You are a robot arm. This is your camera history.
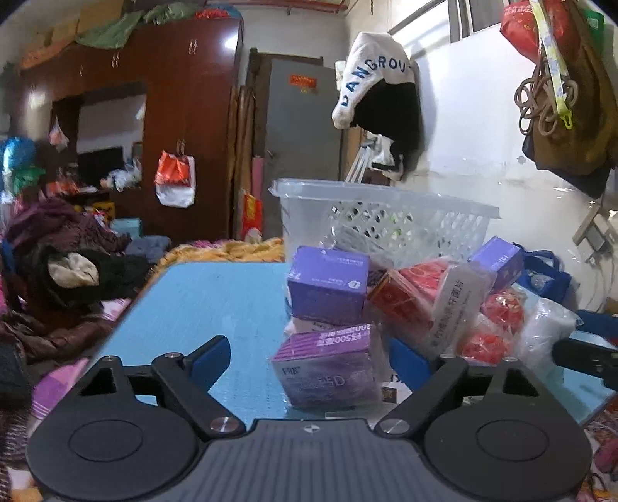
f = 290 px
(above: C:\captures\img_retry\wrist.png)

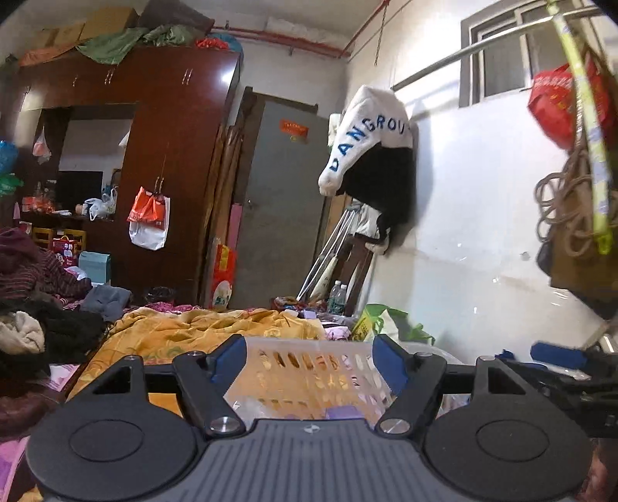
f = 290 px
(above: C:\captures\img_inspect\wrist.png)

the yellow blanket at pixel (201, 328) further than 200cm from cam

no

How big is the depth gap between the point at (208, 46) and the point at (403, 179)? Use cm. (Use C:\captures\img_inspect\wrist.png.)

roughly 48.1cm

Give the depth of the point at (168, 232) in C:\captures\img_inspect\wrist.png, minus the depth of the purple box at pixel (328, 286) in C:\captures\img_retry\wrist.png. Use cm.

192.3cm

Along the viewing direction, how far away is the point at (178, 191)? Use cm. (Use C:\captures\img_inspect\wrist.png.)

roughly 206.0cm

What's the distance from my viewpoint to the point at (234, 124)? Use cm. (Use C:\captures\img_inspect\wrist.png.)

roughly 247.5cm

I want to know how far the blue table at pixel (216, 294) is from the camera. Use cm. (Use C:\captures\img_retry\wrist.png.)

roughly 32.9cm

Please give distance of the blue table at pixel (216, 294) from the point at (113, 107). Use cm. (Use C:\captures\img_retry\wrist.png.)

roughly 320.2cm

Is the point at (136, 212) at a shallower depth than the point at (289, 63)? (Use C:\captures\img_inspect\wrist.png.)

yes

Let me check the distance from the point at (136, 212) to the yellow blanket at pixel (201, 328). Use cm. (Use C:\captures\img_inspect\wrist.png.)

roughly 142.1cm

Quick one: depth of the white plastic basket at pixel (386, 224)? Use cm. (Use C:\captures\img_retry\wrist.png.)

roughly 28.4cm

